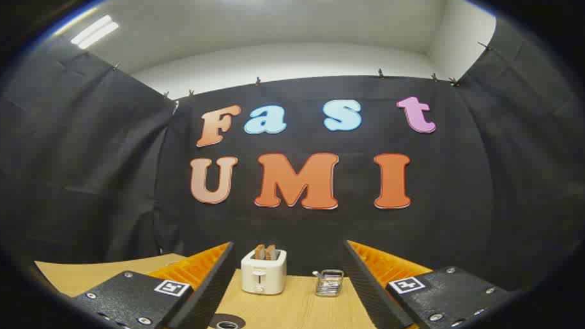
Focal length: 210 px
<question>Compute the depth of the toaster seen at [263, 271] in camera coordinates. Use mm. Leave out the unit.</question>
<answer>563</answer>
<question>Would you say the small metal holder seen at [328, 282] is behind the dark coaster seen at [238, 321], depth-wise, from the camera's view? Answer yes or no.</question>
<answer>Yes.</answer>
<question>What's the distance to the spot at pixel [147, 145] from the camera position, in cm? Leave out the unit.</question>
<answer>104.1</answer>
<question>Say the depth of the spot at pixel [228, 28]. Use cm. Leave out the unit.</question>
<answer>146.6</answer>
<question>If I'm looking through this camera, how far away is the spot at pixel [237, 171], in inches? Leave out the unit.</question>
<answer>41.0</answer>
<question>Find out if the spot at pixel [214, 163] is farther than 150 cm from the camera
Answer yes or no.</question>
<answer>No.</answer>
